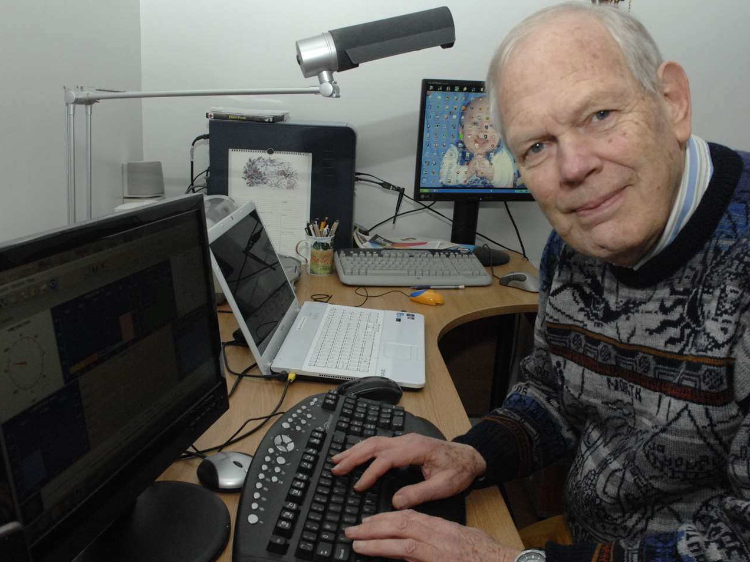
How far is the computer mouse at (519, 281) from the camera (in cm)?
189.0
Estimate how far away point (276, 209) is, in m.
1.911
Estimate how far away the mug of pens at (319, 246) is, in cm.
183.9
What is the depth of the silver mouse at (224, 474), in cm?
89.2
